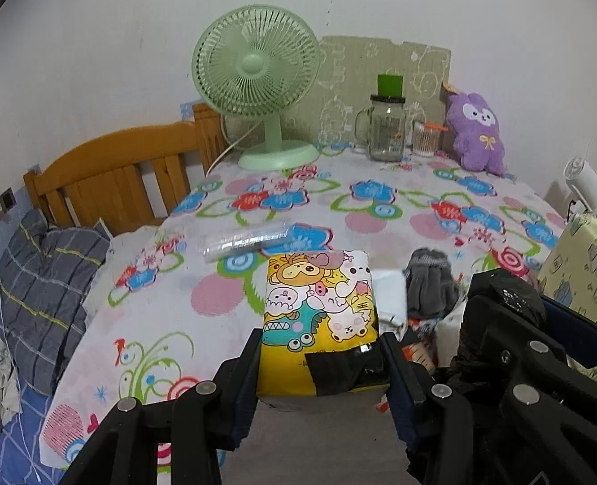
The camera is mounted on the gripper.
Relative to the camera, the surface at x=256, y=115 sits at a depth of 45.7 cm.
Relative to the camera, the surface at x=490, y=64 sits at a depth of 47.3 cm.
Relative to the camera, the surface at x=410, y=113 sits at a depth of 59.9 cm.
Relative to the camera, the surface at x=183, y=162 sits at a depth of 71.0 cm.
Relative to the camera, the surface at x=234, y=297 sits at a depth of 25.4 cm.
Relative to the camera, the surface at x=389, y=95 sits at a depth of 47.0 cm.
